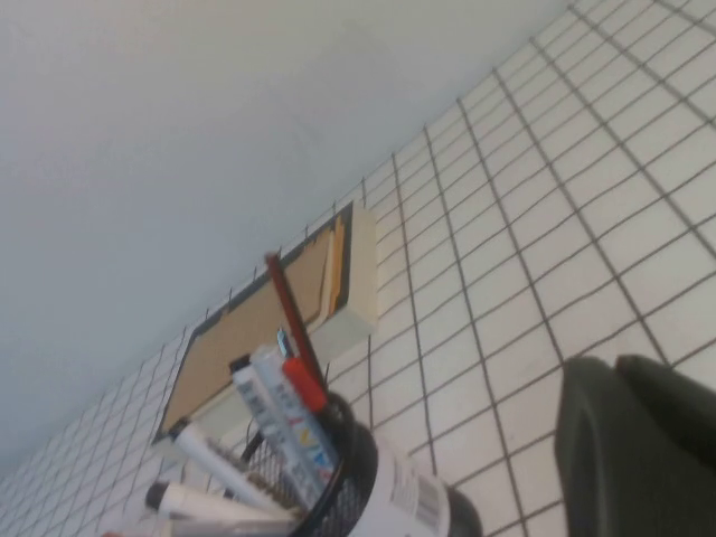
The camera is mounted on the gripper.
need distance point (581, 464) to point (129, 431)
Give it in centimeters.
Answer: About 80.4 cm apart.
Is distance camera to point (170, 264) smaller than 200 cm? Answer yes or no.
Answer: Yes.
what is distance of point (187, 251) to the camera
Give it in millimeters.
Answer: 868 mm from the camera.
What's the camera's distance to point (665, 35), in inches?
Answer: 20.4 in.
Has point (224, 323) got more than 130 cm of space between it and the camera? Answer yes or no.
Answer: No.
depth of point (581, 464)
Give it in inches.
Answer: Somewhere near 4.1 in.
